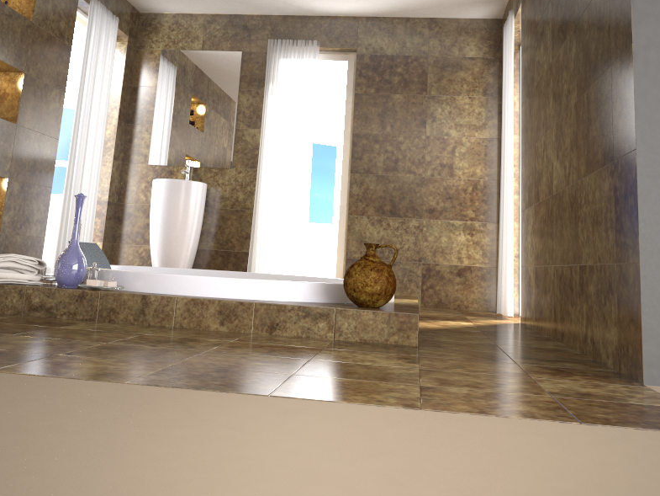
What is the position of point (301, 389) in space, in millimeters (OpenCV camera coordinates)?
(-68, 325, 1817)

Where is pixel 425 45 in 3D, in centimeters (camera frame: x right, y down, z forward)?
(85, -177, 623)

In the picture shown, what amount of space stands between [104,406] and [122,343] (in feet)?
3.34

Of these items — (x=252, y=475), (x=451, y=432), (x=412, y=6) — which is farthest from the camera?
(x=412, y=6)

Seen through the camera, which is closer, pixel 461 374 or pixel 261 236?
pixel 461 374

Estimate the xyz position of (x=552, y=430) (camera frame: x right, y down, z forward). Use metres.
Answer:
(0.44, 0.35, 1.55)

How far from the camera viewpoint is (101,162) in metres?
5.99

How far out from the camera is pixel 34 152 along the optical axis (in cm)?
499

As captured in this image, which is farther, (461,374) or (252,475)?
(461,374)

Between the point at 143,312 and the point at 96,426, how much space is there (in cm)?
185

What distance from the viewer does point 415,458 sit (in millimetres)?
1252

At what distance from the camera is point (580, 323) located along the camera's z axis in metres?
3.15

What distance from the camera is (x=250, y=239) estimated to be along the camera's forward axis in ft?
20.7

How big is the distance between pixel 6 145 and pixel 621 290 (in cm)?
382

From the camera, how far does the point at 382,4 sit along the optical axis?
19.6 ft

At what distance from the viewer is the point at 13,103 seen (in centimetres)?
474

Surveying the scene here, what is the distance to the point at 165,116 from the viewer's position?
6.47 metres

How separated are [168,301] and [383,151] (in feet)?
11.4

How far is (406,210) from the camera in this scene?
6.21 m

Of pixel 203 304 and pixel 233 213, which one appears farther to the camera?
pixel 233 213

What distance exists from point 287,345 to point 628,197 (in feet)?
4.21

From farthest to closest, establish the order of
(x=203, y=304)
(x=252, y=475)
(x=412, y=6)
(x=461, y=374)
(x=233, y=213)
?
(x=233, y=213), (x=412, y=6), (x=203, y=304), (x=461, y=374), (x=252, y=475)

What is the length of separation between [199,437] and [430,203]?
199 inches
